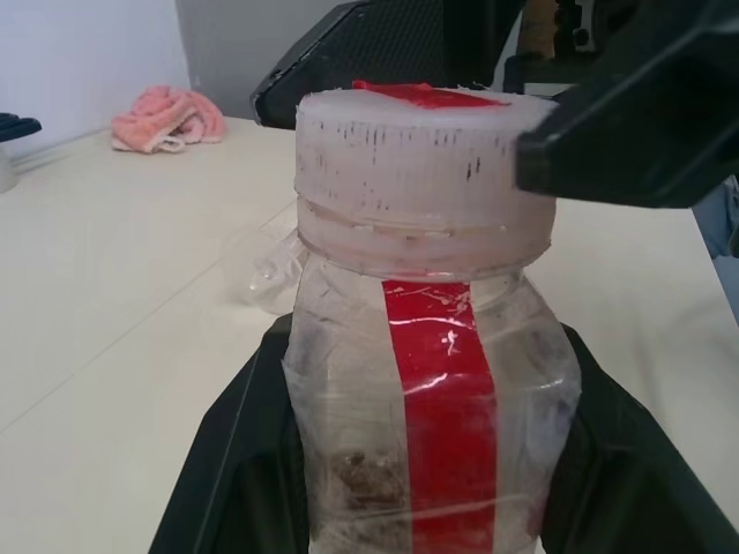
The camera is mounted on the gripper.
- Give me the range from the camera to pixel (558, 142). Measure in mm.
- Depth: 53 millimetres.
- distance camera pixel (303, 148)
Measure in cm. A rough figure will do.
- It's roughly 6 centimetres from the lens.
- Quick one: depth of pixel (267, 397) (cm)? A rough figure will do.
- Roughly 6 centimetres from the viewpoint.
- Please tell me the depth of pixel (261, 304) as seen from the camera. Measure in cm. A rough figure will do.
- The depth is 33 centimetres.
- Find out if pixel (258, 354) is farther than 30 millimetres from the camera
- Yes.
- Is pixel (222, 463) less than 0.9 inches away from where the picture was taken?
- No.
